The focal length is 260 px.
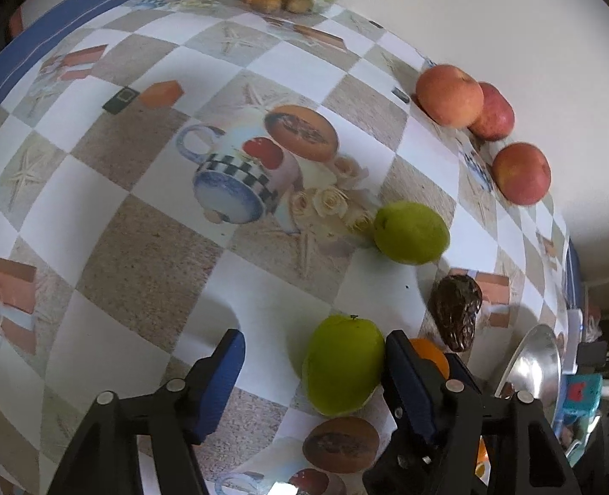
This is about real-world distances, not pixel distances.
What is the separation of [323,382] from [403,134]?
18.9 cm

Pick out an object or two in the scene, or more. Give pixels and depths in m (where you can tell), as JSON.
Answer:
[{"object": "green citrus fruit", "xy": [343, 364], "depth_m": 0.099}, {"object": "orange", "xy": [430, 354]}]

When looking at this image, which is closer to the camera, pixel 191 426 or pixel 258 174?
pixel 191 426

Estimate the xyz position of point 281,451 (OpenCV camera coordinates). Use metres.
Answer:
(-0.014, 0.109, 0.109)

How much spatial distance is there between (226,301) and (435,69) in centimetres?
26.5

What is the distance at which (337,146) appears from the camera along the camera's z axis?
166 mm

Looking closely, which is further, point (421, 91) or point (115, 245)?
point (421, 91)

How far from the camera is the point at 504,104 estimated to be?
206 millimetres

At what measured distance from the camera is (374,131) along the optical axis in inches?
7.03

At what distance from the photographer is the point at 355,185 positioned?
16.4 cm

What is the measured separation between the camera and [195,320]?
11.6 cm

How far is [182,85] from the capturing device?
5.61 inches

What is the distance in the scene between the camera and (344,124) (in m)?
0.172

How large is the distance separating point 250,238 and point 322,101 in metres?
0.117

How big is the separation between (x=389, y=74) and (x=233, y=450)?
338 mm

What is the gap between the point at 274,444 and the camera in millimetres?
109

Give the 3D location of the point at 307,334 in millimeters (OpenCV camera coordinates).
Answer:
(1, 46, 132)

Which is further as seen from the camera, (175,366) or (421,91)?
(421,91)
